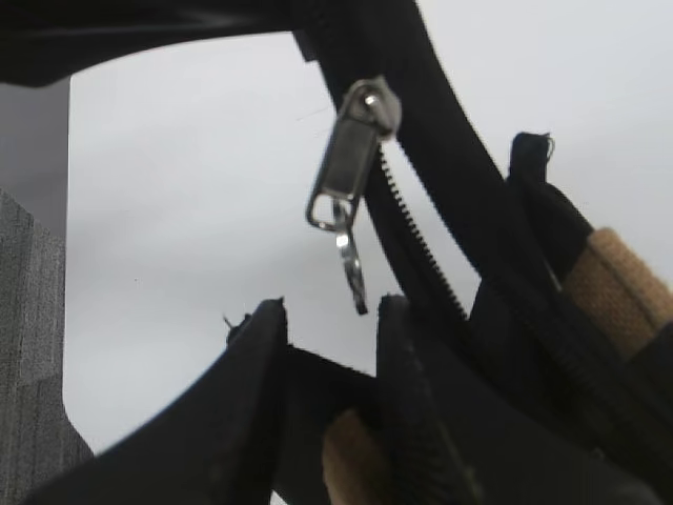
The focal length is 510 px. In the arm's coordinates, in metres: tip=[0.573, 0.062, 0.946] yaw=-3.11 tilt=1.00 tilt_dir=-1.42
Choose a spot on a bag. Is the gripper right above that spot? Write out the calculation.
Bag: at (419, 436)
Where the gripper would land: (341, 358)
Offset right in the image ≈ 0.018 m
Offset up in the image ≈ -0.028 m
Image right, in the arm's axes = (cos(yaw), sin(yaw)) = (cos(-3.11), sin(-3.11)) = (-1.000, -0.032)
Image up, in the arm's axes = (-sin(yaw), cos(yaw)) = (0.032, -1.000)
Move = offset right × image right + offset up × image up = 0.018 × (-1.000, -0.032) + (-0.028) × (0.032, -1.000) = (-0.019, 0.027) m
New position = tip + move = (0.573, 0.062) + (-0.019, 0.027) = (0.554, 0.089) m
Length of the move = √((-0.019)² + 0.027²) = 0.033 m
Lined up (within 0.02 m)? 0.033 ≥ 0.02, so no
